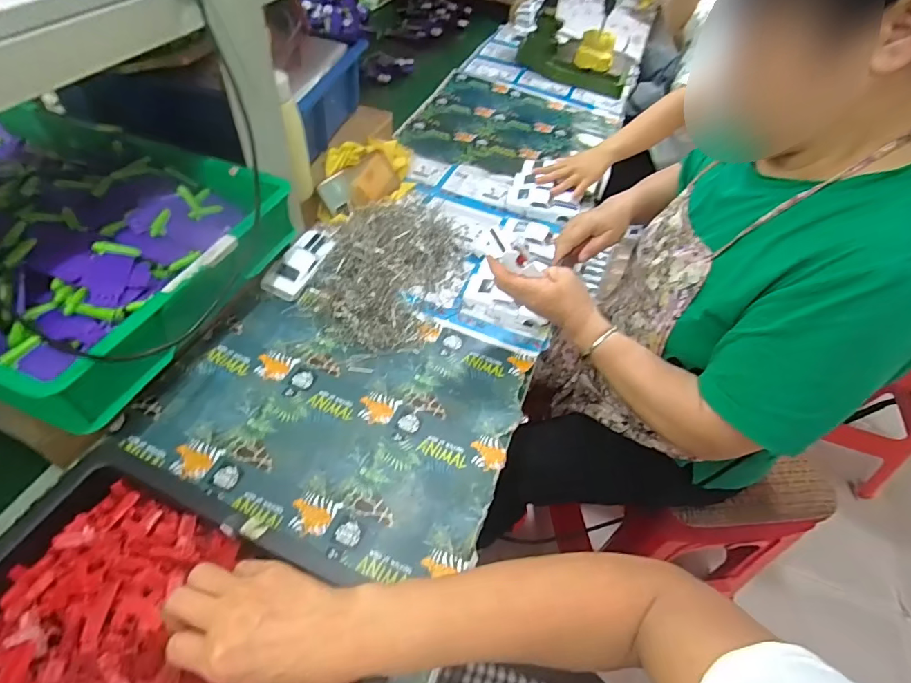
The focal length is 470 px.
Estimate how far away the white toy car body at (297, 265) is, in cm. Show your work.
Edge pixels: (319, 229), (274, 296)
Actual span: about 11.9 cm
Span in the image = sqrt((319 - 274)^2 + (296 - 229)^2) = 81 px
Distance from the camera = focal length * actual span / span in the image = 470 * 11.9 / 81 = 69.0 cm
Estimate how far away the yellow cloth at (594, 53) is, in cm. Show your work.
Edge pixels: (598, 29), (591, 70)
Actual span: about 11.0 cm
Span in the image = sqrt((598 - 591)^2 + (70 - 29)^2) = 42 px
Distance from the camera = focal length * actual span / span in the image = 470 * 11.0 / 42 = 123.1 cm
